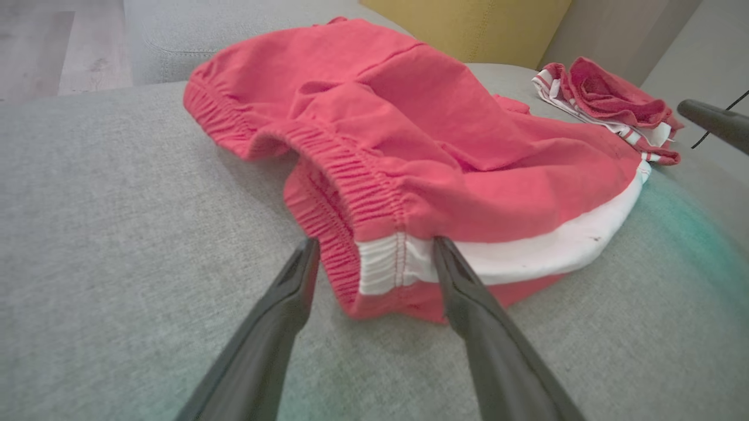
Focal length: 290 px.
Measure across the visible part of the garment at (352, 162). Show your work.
Actual size ≈ 21.6 cm
Opposite edges: (187, 85), (576, 268)
Size in pixels = sqrt((576 - 187)^2 + (268 - 85)^2) = 430 px
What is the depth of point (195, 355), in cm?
9.4
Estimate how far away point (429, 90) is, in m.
0.169
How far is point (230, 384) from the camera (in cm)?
5.7
